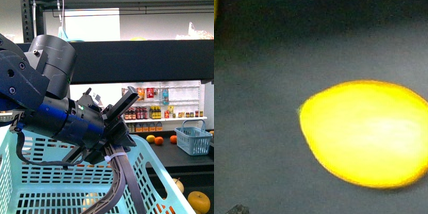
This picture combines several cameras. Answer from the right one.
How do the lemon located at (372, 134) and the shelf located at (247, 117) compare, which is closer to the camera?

Closer: the lemon

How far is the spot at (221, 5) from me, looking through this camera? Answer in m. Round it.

Close to 0.34 m.

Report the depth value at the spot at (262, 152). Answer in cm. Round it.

Somewhere near 32 cm.

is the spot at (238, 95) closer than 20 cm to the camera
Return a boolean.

False

